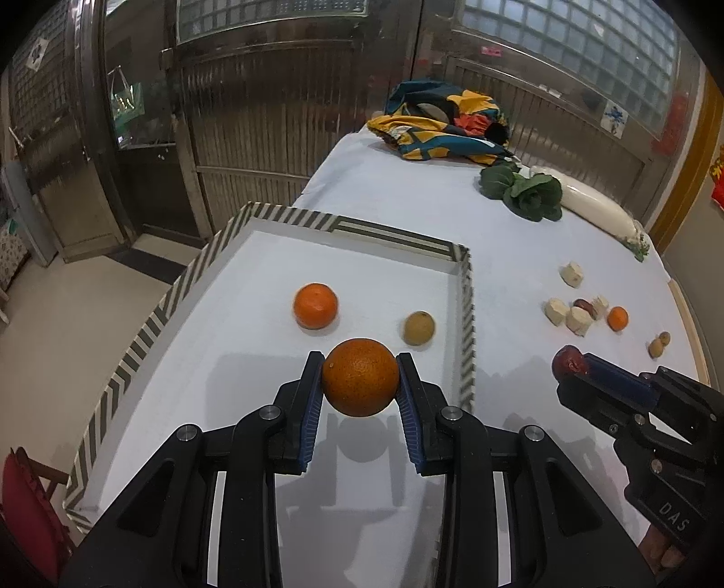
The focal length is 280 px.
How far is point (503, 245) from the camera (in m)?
0.315
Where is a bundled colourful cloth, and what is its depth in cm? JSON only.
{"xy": [428, 119], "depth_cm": 42.8}
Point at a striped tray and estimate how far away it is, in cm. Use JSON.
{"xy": [277, 221], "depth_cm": 27.2}
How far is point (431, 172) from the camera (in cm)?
42.9
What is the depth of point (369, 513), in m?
0.131
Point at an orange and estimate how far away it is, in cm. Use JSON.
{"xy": [360, 374], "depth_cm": 9.9}
